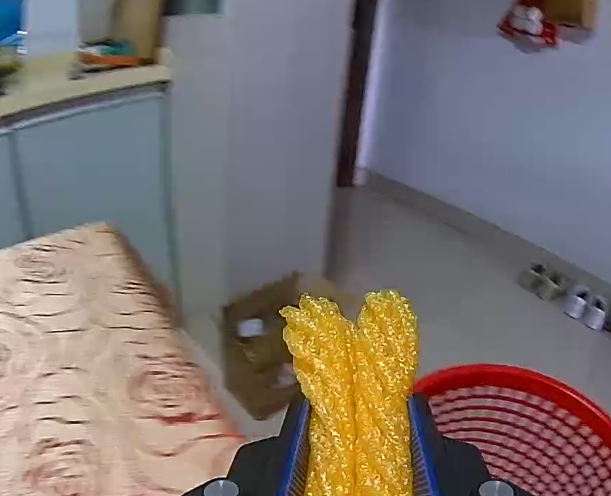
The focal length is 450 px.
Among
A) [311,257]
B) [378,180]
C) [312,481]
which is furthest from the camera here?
[378,180]

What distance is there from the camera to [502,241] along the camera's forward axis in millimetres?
1926

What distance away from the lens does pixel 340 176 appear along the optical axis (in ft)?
7.921

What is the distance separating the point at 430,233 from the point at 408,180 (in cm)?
40.9

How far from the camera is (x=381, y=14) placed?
2.068 m

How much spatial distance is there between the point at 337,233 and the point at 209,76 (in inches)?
46.78

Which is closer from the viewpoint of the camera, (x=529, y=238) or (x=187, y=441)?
(x=187, y=441)

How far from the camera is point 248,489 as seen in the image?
0.076 meters

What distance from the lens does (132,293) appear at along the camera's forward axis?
36.5 centimetres

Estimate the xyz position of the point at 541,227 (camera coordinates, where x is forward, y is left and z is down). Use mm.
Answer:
(1781, -1027, -112)

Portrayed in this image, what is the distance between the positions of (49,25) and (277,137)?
93.3 centimetres

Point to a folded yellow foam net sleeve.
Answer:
[355, 420]

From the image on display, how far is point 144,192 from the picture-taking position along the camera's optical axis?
3.514ft

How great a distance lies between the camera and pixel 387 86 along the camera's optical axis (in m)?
2.222

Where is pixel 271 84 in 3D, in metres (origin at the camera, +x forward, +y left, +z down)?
(0.874, 0.075, -0.333)

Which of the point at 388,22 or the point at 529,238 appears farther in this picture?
the point at 388,22

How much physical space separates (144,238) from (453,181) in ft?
4.952

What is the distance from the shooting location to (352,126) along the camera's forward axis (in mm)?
2320

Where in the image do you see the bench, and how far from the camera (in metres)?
(29, 340), 0.303 metres
